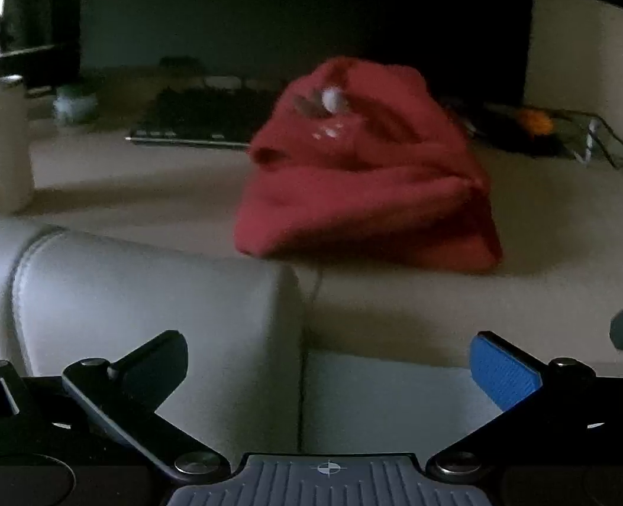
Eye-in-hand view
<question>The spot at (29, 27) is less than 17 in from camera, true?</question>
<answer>no</answer>
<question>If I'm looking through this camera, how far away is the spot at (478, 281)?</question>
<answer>36.2 cm</answer>
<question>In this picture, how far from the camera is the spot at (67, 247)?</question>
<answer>27.3 cm</answer>
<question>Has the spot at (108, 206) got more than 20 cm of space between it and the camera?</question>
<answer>yes</answer>
